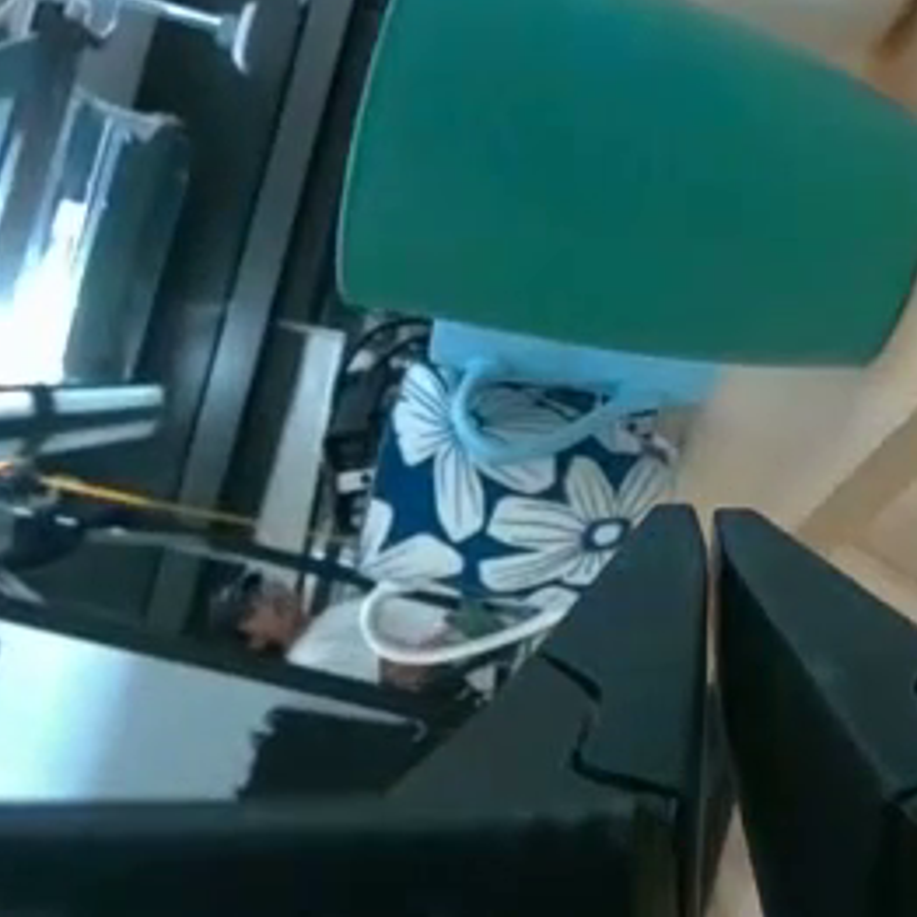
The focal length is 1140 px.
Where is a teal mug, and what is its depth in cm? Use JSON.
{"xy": [642, 187], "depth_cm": 20.8}
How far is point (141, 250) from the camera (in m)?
3.437
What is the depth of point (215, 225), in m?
3.494
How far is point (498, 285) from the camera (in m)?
0.215
